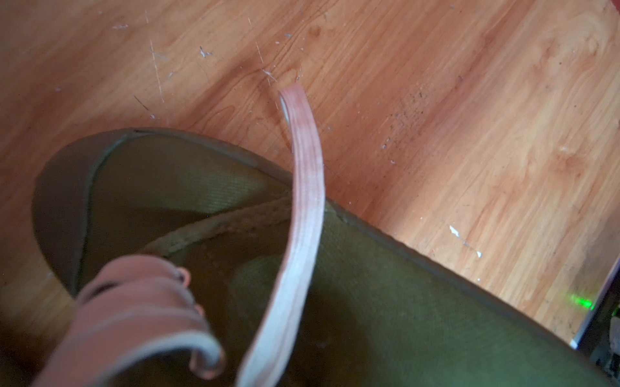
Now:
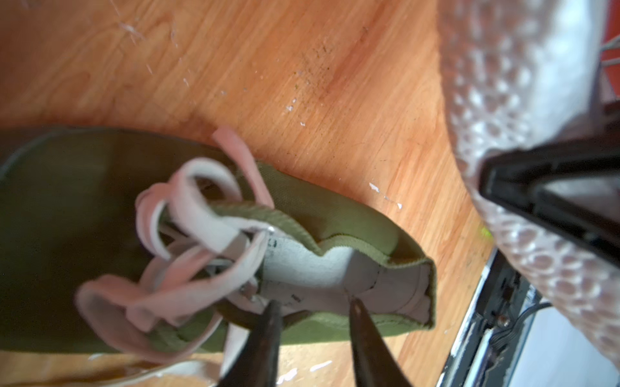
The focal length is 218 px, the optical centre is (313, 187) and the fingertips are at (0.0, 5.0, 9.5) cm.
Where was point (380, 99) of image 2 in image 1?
[469, 144]
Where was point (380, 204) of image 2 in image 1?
[458, 249]
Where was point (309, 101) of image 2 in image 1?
[401, 141]
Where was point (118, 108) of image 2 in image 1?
[249, 135]
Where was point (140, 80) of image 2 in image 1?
[269, 114]
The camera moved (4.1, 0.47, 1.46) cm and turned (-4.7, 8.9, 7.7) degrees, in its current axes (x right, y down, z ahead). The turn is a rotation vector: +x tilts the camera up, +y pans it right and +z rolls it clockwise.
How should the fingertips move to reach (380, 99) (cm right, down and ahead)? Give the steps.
In image 1: (469, 144)
Lens distortion: small
Corrected for the turn = (469, 144) rotated by (4.7, -8.9, -7.7) degrees = (418, 113)
Shift in x = 418 − 380 = 38 px
Pixels from centre = 418 − 313 = 105 px
Depth = (focal length × move right − pixels from centre × move ahead) ÷ shift = (218 × 4.1 − 105 × 1.46) ÷ 38 = (893.8 − 153.3) ÷ 38 = 740.5 ÷ 38 = 19.5 cm
Right of the camera ≈ 6.0 cm
Down from the camera ≈ -7.3 cm
Offset = (right, down, depth) − fingertips = (6.0, -7.3, 19.5) − (0.0, 5.0, 9.5) = (6.0, -12.3, 10.0) cm
Would closing now pinch that exact spot? no
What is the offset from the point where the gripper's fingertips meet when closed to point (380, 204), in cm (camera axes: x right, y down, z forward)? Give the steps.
In image 1: (458, 249)
Lens distortion: small
Corrected for the turn = (458, 249) rotated by (4.7, -8.9, -7.7) degrees = (417, 210)
Shift in x = 417 − 380 = 37 px
Pixels from centre = 417 − 313 = 104 px
Depth = (focal length × move right − pixels from centre × move ahead) ÷ shift = (218 × 4.1 − 104 × 1.46) ÷ 37 = (893.8 − 151.84) ÷ 37 = 741.96 ÷ 37 = 20.1 cm
Right of the camera = (x − centre x) × depth ÷ focal length = (380 − 313) × 20.1 ÷ 218 = 6.2 cm
Down from the camera = (y − centre y) × depth ÷ focal length = (204 − 187) × 20.1 ÷ 218 = 1.6 cm
Offset = (right, down, depth) − fingertips = (6.2, 1.6, 20.1) − (0.0, 5.0, 9.5) = (6.2, -3.4, 10.6) cm
Would closing now pinch that exact spot? no
